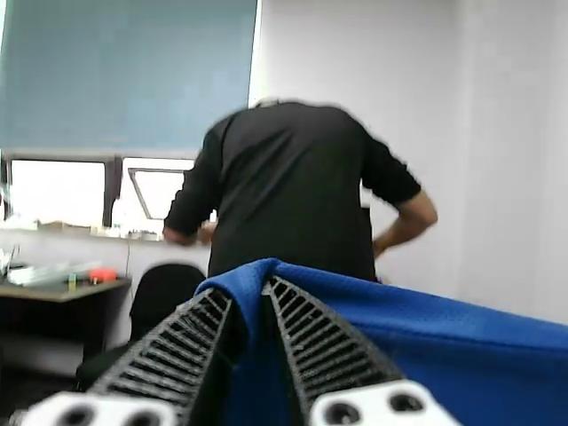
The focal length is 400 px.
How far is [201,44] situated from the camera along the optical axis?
1621 millimetres

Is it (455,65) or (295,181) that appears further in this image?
(455,65)

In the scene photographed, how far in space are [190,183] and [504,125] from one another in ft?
3.333

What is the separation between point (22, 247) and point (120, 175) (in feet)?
2.026

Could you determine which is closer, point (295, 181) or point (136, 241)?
point (295, 181)

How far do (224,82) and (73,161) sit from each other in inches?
30.85

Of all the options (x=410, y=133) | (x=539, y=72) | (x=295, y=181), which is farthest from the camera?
(x=410, y=133)

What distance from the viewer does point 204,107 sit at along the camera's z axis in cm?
162.0

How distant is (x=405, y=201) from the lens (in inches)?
32.09

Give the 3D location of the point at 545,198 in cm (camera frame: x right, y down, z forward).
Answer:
(79.0, -2.7, 117.8)

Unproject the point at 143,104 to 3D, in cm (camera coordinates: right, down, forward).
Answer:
(-54.7, -43.3, 169.6)

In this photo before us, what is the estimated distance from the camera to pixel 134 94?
1.706 meters

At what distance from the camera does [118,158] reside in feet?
5.733

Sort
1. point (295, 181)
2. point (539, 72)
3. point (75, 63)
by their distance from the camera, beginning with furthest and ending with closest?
point (75, 63) → point (539, 72) → point (295, 181)

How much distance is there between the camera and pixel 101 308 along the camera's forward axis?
70.64 inches

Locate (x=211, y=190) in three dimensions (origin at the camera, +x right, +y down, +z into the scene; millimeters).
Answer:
(-118, -33, 766)

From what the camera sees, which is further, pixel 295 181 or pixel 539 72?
pixel 539 72

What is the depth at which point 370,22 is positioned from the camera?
1.424 metres

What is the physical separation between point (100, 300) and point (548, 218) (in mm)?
1724

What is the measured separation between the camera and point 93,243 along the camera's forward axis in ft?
6.020

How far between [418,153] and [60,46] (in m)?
1.589

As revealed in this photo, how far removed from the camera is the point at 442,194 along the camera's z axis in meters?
1.392

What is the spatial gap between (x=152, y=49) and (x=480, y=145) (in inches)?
51.64
